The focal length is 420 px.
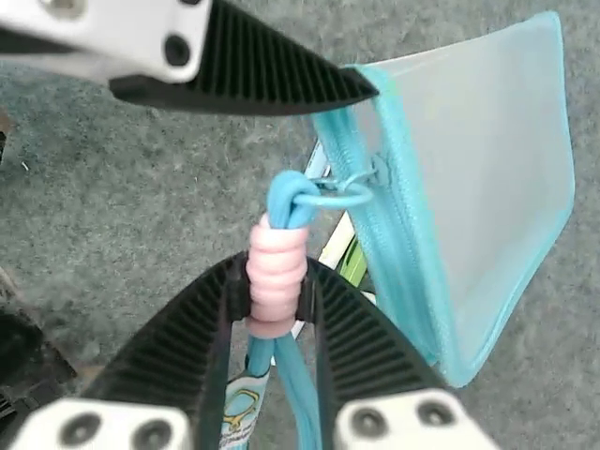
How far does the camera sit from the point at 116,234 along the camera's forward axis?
0.824ft

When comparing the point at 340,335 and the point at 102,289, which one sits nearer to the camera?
the point at 340,335

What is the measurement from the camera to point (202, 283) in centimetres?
11.6

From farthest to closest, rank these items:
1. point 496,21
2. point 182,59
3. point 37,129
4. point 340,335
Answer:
point 496,21, point 37,129, point 340,335, point 182,59

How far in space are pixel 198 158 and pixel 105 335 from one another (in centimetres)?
11.8

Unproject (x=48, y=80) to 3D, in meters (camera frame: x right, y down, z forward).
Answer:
(-0.149, -0.083, 0.242)

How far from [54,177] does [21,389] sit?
4.67 inches

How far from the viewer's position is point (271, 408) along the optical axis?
0.882ft

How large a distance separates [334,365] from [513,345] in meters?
0.251

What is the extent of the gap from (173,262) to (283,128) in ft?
0.349

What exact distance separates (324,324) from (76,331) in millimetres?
202

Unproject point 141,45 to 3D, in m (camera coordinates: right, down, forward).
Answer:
(-0.029, -0.031, 0.072)

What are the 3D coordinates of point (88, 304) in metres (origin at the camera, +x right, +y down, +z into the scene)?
(-0.130, 0.046, 0.249)

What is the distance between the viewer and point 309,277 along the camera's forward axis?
12.6 centimetres

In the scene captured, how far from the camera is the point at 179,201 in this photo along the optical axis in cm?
25.6

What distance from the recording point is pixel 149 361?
89mm

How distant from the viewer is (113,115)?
24.9 cm

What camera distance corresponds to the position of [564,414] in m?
0.306

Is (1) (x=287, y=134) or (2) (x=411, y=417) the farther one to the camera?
(1) (x=287, y=134)

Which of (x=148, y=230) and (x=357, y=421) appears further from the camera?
(x=148, y=230)

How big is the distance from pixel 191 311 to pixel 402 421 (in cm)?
5.6

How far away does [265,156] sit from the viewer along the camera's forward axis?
264 millimetres

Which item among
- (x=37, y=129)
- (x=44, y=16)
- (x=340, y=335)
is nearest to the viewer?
(x=44, y=16)
